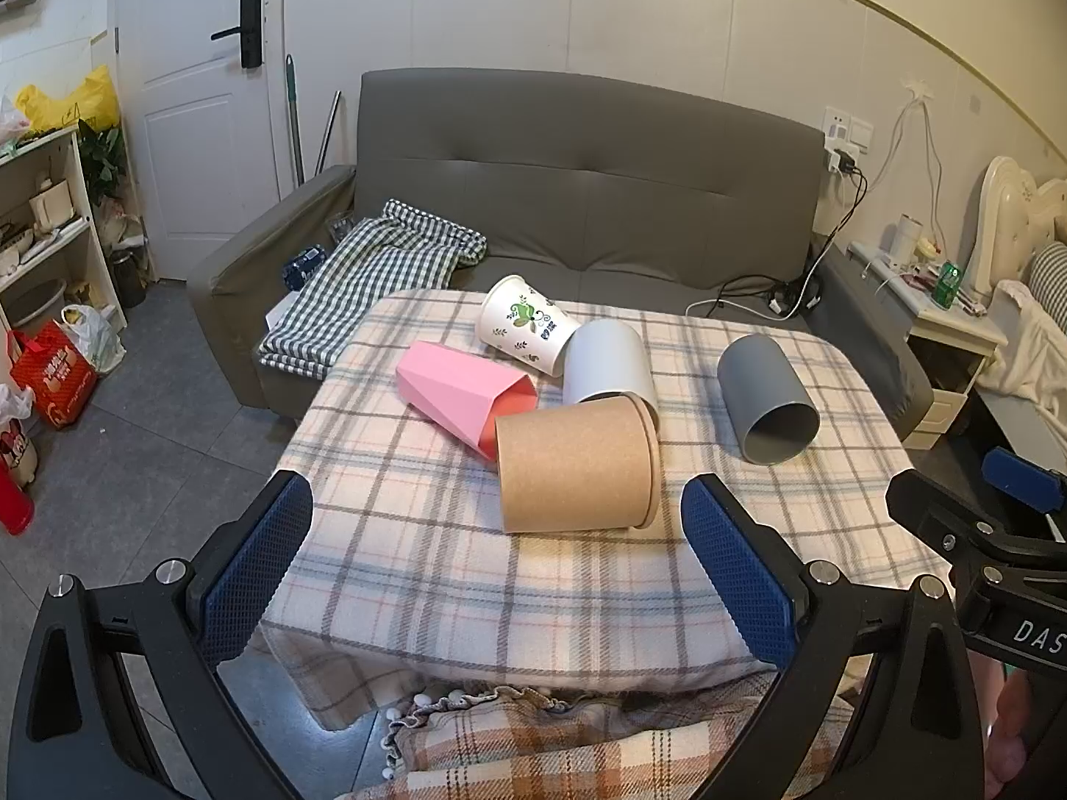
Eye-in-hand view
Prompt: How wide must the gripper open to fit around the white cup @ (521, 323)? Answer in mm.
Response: 80 millimetres

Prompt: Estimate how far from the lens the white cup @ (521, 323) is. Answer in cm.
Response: 38.2 centimetres

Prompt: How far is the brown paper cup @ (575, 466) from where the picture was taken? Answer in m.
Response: 0.235 metres

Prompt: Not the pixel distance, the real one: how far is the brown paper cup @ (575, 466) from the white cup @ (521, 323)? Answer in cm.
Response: 17.1 centimetres

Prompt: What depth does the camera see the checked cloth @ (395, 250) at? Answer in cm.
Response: 91.2 centimetres

